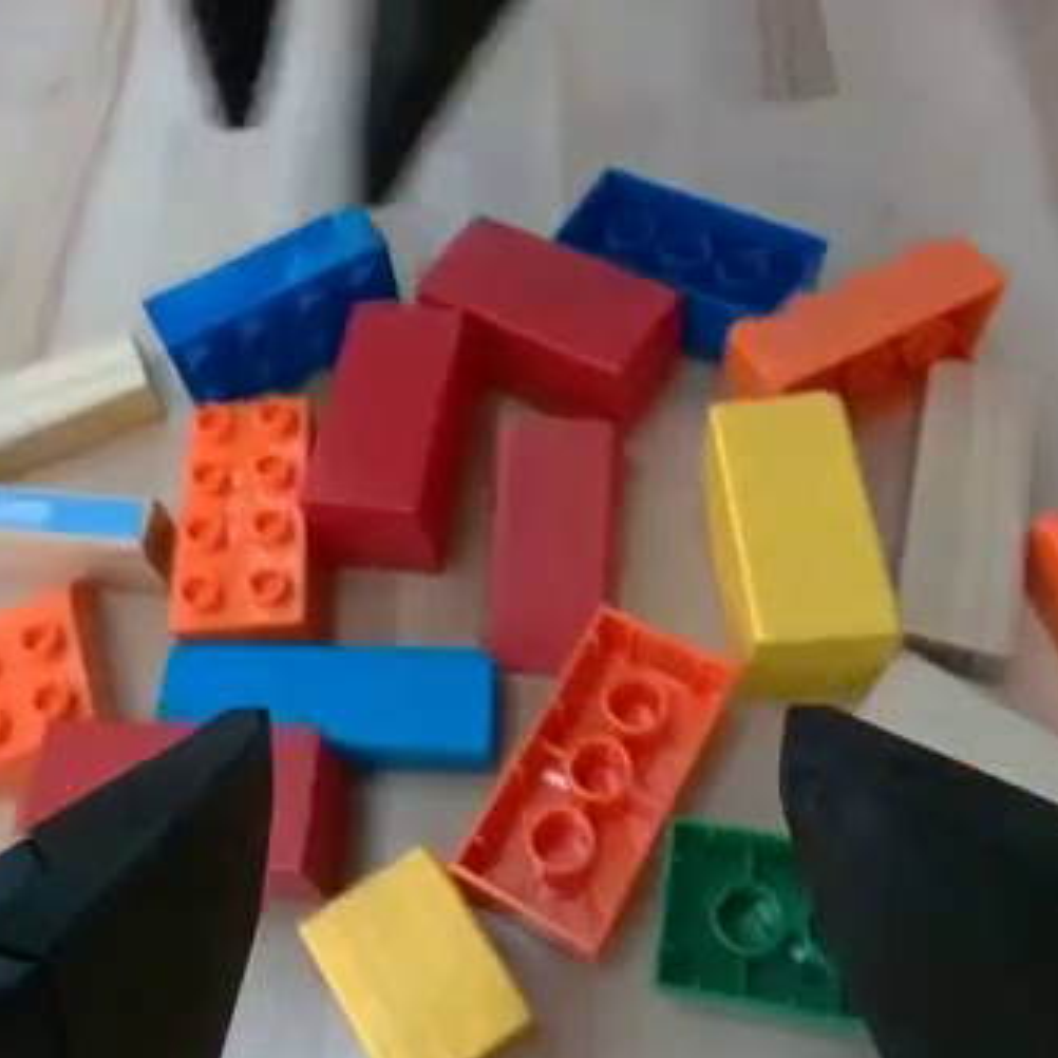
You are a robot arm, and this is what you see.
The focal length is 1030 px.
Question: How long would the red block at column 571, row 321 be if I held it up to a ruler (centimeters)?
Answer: 6.7cm

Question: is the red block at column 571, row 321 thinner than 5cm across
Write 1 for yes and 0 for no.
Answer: 1

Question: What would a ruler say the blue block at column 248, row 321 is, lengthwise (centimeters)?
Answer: 6.1cm

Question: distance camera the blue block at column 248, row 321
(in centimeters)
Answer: 26.5cm

